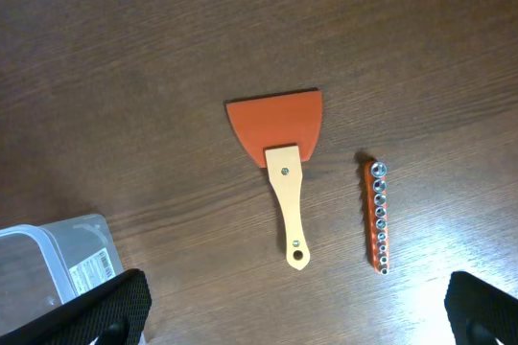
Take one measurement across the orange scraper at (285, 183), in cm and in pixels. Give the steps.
Real size ≈ 18.3 cm
Endpoints: (273, 95), (298, 269)
Size in pixels = √((298 − 273)² + (269 − 95)²) = 176 px
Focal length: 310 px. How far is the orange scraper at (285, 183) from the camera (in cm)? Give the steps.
Depth = focal length × real size ÷ size in pixels = 310 × 18.3 ÷ 176 = 32.2 cm
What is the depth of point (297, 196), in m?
0.320
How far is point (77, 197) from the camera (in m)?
0.330
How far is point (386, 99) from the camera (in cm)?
33.0
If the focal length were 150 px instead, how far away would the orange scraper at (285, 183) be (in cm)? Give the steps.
Depth = focal length × real size ÷ size in pixels = 150 × 18.3 ÷ 176 = 15.6 cm
